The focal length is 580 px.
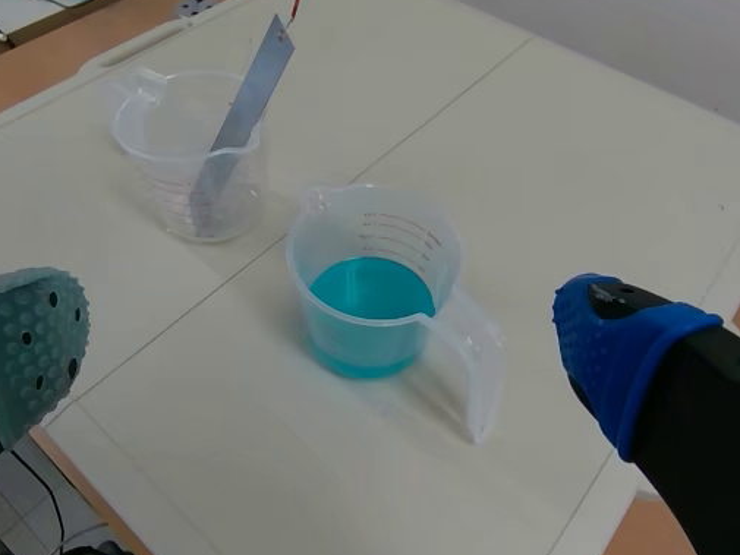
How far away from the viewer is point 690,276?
1.352 feet

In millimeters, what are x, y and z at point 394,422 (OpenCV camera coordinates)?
(14, 84, 333)

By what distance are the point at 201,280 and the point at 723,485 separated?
35.2 centimetres

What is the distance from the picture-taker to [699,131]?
0.506 meters

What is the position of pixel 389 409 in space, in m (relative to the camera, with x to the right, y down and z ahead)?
(0.011, 0.078, 0.338)

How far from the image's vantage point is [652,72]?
2.187 feet

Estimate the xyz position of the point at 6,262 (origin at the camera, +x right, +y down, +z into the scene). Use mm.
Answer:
(-247, -10, 387)

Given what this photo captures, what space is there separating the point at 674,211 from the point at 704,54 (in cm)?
28.8

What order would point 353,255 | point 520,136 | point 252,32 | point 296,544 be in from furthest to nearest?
point 252,32, point 520,136, point 353,255, point 296,544

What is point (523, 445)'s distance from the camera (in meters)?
0.329

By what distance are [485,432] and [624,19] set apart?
54.9 cm

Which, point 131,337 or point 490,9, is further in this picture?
point 490,9

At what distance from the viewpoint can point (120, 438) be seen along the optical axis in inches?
12.57

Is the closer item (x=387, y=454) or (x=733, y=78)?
(x=387, y=454)

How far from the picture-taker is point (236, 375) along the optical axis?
13.63 inches

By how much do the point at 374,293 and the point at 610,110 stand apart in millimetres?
313

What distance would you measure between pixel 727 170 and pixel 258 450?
440 millimetres

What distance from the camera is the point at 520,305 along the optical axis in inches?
15.27

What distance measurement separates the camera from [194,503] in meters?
0.302

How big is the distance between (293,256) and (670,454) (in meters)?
0.246

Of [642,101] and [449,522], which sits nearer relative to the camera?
[449,522]

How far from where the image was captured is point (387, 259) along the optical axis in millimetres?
355

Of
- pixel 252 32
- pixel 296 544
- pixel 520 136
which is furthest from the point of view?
pixel 252 32
